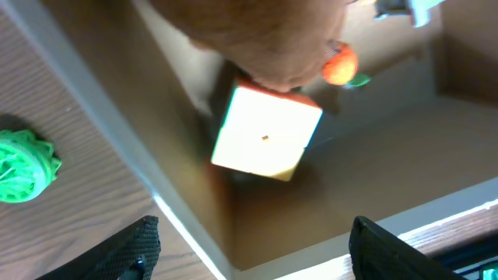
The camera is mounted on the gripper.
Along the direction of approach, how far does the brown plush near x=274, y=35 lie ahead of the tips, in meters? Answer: 0.037 meters more.
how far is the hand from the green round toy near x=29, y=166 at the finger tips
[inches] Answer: The fingertips are 6.8 inches from the green round toy near x=29, y=166.
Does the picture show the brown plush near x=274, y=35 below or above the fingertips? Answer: The brown plush near x=274, y=35 appears above the fingertips in the picture.
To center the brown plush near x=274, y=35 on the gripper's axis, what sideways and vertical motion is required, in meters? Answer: The alignment correction needed for the brown plush near x=274, y=35 in the tool frame is 0.010 meters right and 0.066 meters up.
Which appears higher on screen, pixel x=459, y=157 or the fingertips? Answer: In the image, pixel x=459, y=157 appears higher than the fingertips.
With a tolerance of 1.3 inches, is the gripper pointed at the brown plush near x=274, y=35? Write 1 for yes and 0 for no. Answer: 0
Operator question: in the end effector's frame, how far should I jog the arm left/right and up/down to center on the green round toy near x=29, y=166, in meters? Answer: To center the green round toy near x=29, y=166 on the tool axis, the gripper moves 0.153 meters left and 0.021 meters down.
